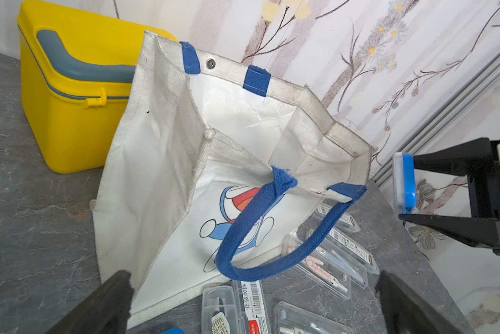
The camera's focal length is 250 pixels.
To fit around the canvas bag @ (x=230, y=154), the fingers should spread 27.4 centimetres.
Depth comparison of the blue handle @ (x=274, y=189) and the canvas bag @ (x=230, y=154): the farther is the blue handle.
